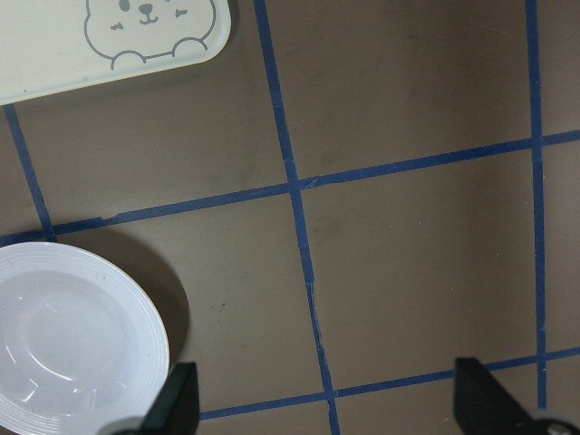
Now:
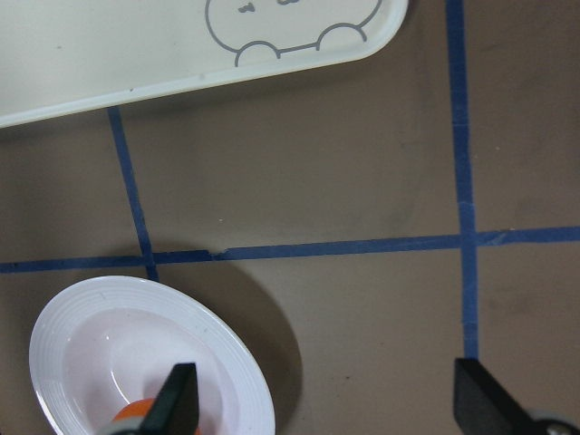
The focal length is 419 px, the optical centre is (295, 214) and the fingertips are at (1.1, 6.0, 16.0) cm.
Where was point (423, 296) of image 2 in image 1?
[270, 231]
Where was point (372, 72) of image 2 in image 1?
[214, 72]
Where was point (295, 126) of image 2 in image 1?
[162, 113]
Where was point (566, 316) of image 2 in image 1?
[363, 231]
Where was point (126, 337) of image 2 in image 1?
[33, 305]
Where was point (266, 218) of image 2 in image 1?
[147, 186]
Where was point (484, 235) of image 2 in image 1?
[303, 181]
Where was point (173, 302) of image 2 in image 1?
[74, 258]
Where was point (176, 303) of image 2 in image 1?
[76, 258]
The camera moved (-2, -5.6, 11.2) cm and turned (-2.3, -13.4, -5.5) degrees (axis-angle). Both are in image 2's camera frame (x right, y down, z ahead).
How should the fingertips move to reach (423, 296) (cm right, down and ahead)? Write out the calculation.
Same point in image 1: (270, 231)
Lens distortion: small
Corrected for the turn = (270, 231) rotated by (2.3, 13.4, 5.5) degrees = (368, 216)
Parallax in y = 216 − 296 = -80 px
Pixels from centre = 216 − 214 = 2 px
Depth = (focal length × move down − pixels from centre × move ahead) ÷ parallax = (419 × (-5.6) − 2 × 11.2) ÷ (-80) = (-2346.4 − 22.4) ÷ (-80) = -2368.8 ÷ (-80) = 29.6 cm
Right of the camera = (x − centre x) × depth ÷ focal length = (423 − 295) × 29.6 ÷ 419 = 9.0 cm
Down from the camera = (y − centre y) × depth ÷ focal length = (296 − 214) × 29.6 ÷ 419 = 5.8 cm
Offset = (right, down, depth) − fingertips = (9.0, 5.8, 29.6) − (1.1, 6.0, 16.0) = (7.9, -0.2, 13.6) cm
Between the fingers? no
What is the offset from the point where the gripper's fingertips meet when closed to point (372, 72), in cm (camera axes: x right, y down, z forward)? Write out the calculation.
Same point in image 1: (214, 72)
Lens distortion: small
Corrected for the turn = (214, 72) rotated by (2.3, 13.4, 5.5) degrees = (327, 53)
Parallax in x = 327 − 372 = -45 px
Pixels from centre = 327 − 295 = 32 px
Depth = (focal length × move right − pixels from centre × move ahead) ÷ parallax = (419 × (-2) − 32 × 11.2) ÷ (-45) = (-838 − 358.4) ÷ (-45) = -1196.4 ÷ (-45) = 26.6 cm
Right of the camera = (x − centre x) × depth ÷ focal length = (372 − 295) × 26.6 ÷ 419 = 4.9 cm
Down from the camera = (y − centre y) × depth ÷ focal length = (72 − 214) × 26.6 ÷ 419 = -9.0 cm
Offset = (right, down, depth) − fingertips = (4.9, -9.0, 26.6) − (1.1, 6.0, 16.0) = (3.8, -15.0, 10.6) cm
Between the fingers? no
